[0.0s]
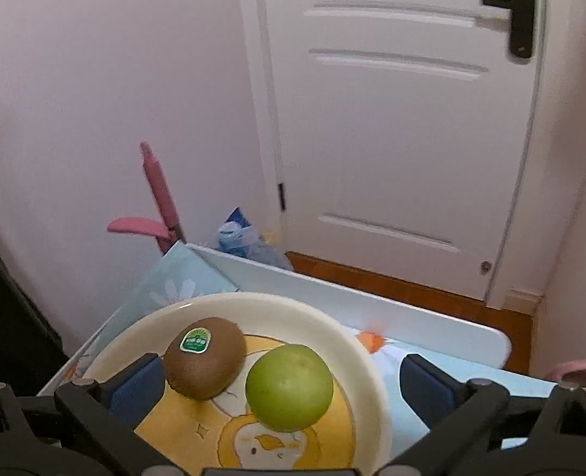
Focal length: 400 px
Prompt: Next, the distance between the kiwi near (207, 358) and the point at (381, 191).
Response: roughly 42.6 inches

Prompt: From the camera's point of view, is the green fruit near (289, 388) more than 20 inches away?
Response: no

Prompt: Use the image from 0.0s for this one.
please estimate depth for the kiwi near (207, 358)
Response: roughly 9.5 inches

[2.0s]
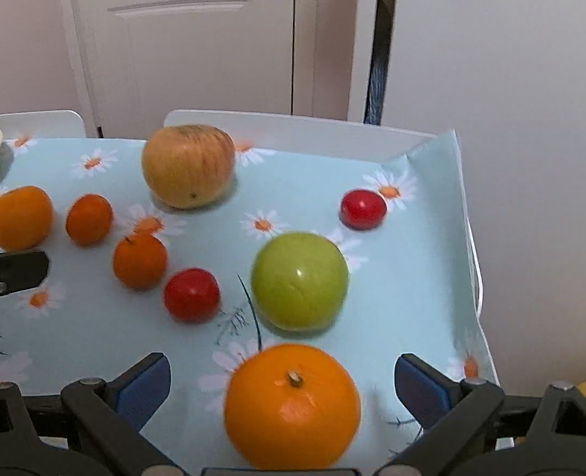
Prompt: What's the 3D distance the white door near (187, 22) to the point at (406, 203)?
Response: roughly 44.1 inches

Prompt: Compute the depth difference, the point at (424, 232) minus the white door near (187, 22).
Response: roughly -32.7 inches

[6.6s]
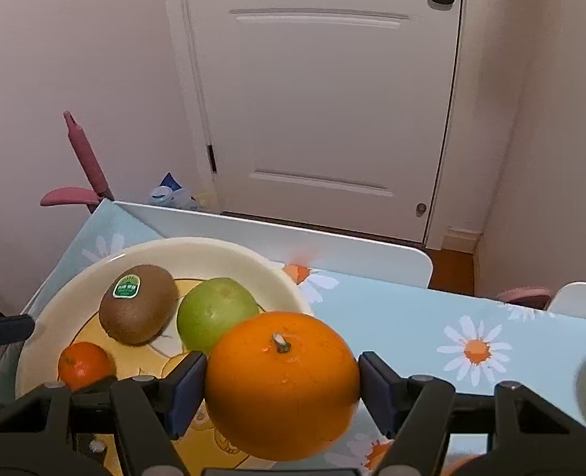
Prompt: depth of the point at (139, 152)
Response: roughly 43.1 inches

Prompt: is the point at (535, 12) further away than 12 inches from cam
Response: yes

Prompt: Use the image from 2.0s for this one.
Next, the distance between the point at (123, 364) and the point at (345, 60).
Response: roughly 45.0 inches

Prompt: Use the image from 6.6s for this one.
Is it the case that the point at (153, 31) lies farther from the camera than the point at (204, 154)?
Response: no

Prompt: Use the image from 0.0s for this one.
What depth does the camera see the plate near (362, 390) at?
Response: roughly 9.3 inches

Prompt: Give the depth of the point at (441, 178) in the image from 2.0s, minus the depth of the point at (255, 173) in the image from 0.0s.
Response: -41.9 inches

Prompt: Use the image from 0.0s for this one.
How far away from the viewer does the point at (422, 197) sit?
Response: roughly 47.0 inches

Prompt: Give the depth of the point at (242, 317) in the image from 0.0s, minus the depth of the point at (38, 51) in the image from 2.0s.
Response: -30.2 inches

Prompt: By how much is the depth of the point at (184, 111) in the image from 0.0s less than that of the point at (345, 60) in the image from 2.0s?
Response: 6.5 inches

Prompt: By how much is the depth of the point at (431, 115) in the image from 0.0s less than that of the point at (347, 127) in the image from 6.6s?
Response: 6.1 inches

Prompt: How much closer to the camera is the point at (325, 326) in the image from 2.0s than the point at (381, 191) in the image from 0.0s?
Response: 39.8 inches

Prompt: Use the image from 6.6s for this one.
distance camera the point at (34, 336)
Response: roughly 9.2 inches

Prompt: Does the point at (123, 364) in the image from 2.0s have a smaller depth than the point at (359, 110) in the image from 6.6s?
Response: yes

